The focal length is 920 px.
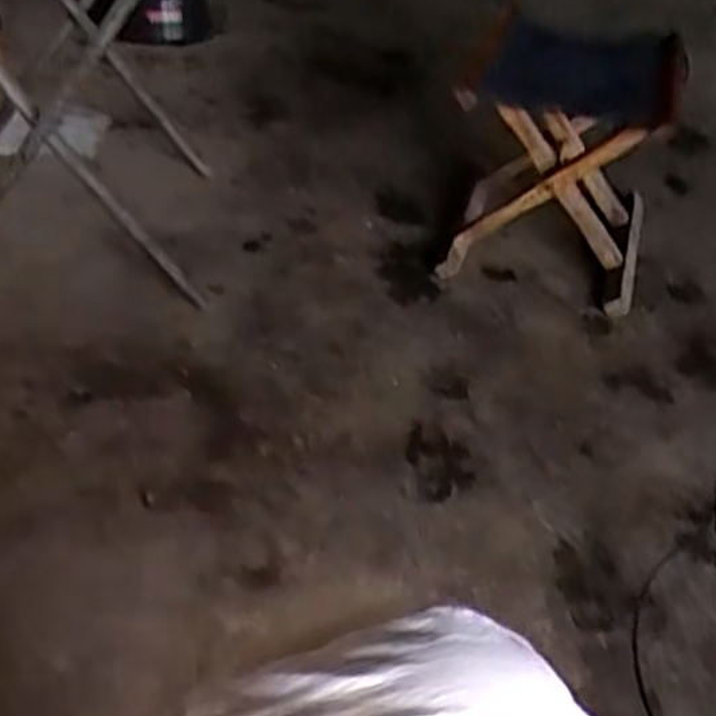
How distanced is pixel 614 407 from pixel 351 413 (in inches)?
12.06

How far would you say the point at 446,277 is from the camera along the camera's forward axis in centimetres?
125.3

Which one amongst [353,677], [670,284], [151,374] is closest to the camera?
[353,677]

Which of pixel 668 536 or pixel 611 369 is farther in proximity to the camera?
pixel 611 369

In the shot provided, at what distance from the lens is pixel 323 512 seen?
94.6 cm

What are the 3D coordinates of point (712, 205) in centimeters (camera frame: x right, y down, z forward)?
(55.3, -23.8, 142.8)

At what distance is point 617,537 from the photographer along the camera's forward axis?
3.177ft

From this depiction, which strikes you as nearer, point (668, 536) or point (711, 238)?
point (668, 536)

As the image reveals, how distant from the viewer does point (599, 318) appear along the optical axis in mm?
1209

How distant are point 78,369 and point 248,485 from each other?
291 mm

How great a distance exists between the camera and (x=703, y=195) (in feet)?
4.69

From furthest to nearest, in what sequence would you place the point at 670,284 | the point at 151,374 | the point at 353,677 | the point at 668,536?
the point at 670,284 → the point at 151,374 → the point at 668,536 → the point at 353,677

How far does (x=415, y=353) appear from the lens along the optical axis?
114.7cm

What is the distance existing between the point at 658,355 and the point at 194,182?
68.7 cm

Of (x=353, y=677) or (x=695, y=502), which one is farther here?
(x=695, y=502)

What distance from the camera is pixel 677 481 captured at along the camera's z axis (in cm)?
99.4

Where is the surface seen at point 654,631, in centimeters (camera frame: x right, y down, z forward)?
(27.2, 25.1, 83.6)

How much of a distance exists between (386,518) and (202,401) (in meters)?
0.27

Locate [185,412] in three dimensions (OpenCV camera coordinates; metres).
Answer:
(-0.190, 0.060, 1.022)

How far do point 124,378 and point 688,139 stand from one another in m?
1.09

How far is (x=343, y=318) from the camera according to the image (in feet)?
3.90

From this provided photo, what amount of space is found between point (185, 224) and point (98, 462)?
1.575 feet

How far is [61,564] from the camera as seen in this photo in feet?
2.85
